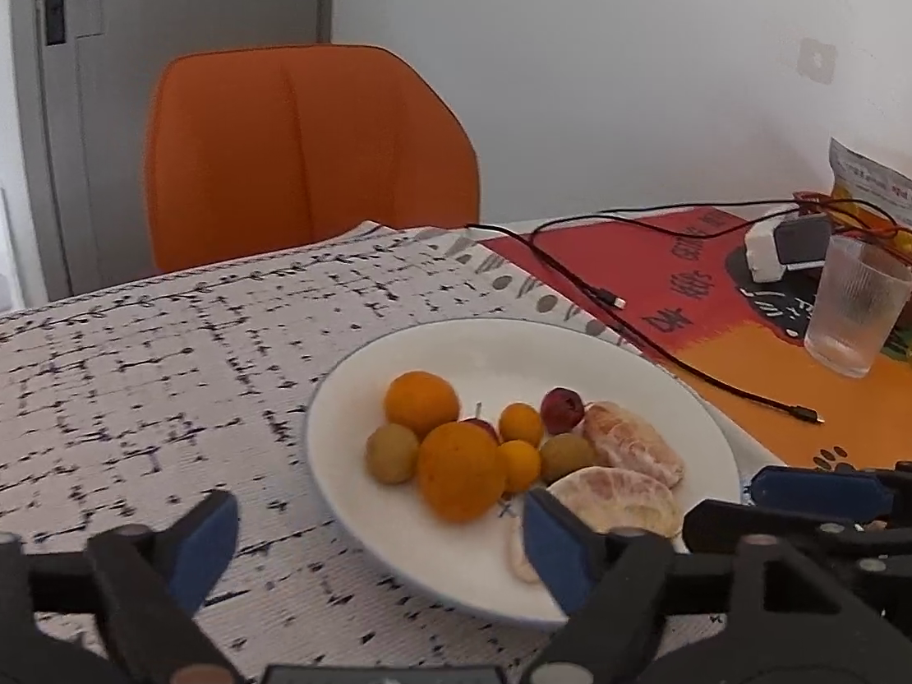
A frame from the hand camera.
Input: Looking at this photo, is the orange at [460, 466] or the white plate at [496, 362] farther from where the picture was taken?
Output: The white plate
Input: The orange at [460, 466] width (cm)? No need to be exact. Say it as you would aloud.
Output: Four centimetres
